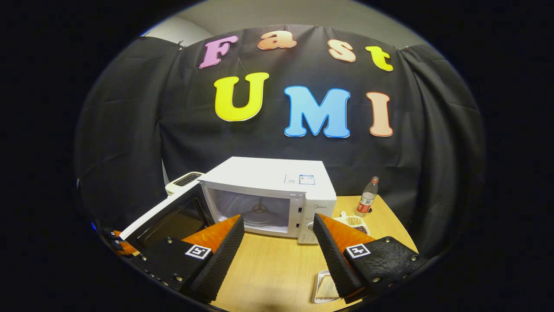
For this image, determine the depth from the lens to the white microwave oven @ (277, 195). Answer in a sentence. It's about 35 cm away.
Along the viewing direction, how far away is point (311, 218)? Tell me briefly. Estimated at 33 cm.
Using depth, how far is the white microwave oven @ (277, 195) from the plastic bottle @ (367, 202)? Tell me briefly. Just about 42 cm.
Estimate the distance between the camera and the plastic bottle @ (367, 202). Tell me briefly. Maybe 48 cm.
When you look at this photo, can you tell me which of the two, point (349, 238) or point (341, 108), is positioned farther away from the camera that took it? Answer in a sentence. Point (341, 108) sits farther back.
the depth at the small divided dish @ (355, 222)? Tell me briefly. Looks like 45 cm.
